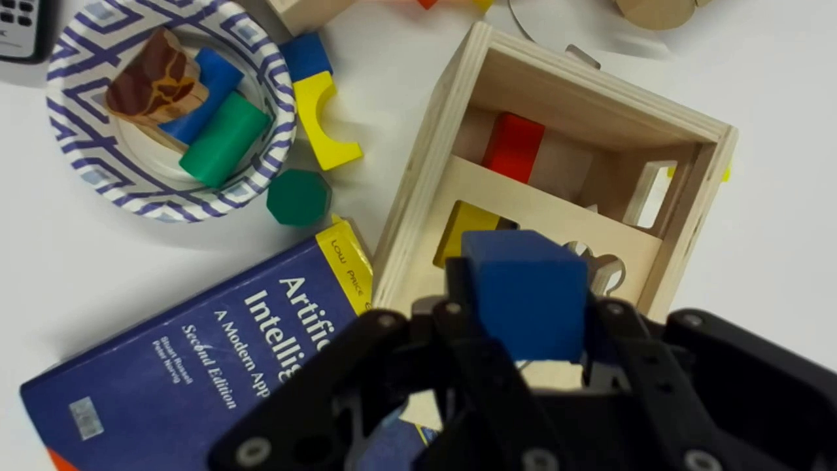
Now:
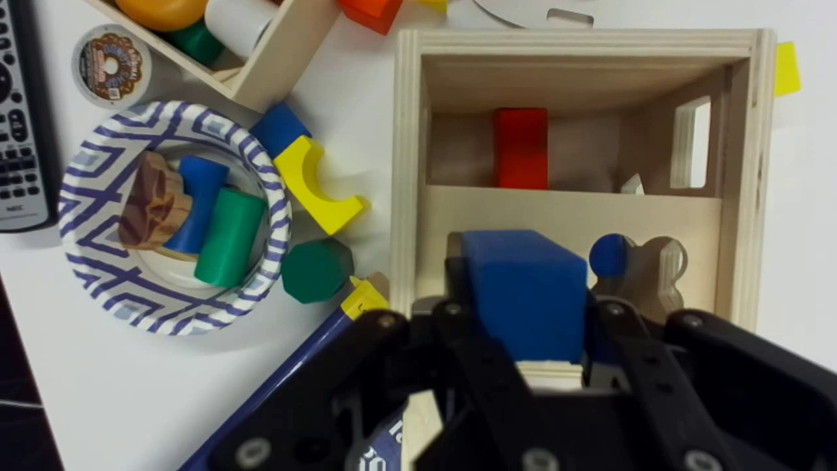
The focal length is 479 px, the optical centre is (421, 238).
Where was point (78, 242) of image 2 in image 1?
[64, 91]
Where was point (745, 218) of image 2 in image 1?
[674, 259]
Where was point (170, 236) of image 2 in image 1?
[171, 119]
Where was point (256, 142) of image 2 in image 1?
[283, 61]
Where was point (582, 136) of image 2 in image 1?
[560, 159]
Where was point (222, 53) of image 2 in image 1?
out of view
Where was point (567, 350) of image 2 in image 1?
on the gripper
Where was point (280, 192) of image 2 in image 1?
[290, 115]
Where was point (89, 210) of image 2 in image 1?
[84, 64]
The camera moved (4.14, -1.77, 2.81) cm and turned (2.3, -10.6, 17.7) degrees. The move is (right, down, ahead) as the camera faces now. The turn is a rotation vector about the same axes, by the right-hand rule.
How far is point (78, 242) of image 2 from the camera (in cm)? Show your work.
Match in image 1: (64, 91)
Lens distortion: small
With the camera's turn undone = (64, 91) rotated by (-2.3, 10.6, -17.7) degrees = (167, 216)
Disparity in x = 167 - 78 = 89 px
Pixels from centre = 167 - 421 = -254 px
Depth = (focal length * move right - pixels from centre * move ahead) / disparity = (479 * 4.14 - (-254) * 2.81) / 89 = (1983.06 - (-713.74)) / 89 = 2696.8 / 89 = 30.3 cm
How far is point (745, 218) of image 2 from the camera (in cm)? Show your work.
Match in image 1: (674, 259)
Lens distortion: small
With the camera's turn undone = (674, 259) rotated by (-2.3, 10.6, -17.7) degrees = (796, 179)
Disparity in x = 796 - 745 = 51 px
Pixels from centre = 796 - 421 = 375 px
Depth = (focal length * move right - pixels from centre * move ahead) / disparity = (479 * 4.14 - 375 * 2.81) / 51 = (1983.06 - 1053.75) / 51 = 929.31 / 51 = 18.2 cm
